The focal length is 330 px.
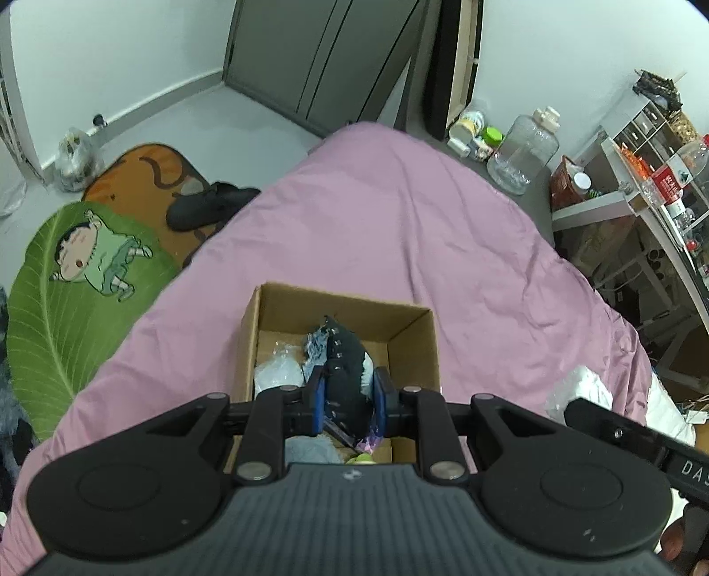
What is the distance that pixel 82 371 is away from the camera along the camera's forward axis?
577 millimetres

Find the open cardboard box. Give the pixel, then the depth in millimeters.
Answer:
[412, 324], 313 millimeters

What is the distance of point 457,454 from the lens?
2.56 inches

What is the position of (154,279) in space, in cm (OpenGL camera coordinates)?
(-51.4, 4.3, -75.1)

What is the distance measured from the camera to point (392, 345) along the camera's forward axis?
1.135 ft

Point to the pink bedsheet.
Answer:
(443, 230)

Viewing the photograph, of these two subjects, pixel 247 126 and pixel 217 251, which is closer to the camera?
pixel 217 251

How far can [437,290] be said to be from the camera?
1.389 ft

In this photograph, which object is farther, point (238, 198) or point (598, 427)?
point (238, 198)

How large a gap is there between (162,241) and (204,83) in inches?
33.82

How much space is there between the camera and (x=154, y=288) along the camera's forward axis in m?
0.742

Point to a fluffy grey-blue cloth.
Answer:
[310, 450]

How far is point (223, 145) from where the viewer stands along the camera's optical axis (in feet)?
3.474

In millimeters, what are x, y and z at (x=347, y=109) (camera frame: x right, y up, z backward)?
(-18, 711, -1115)

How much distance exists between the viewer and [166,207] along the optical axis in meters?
0.854

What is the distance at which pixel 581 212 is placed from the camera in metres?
0.623

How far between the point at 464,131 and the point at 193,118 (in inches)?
40.33

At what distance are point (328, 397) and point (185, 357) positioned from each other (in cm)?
21.5

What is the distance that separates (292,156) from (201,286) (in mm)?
976

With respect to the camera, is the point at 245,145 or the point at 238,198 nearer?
the point at 238,198
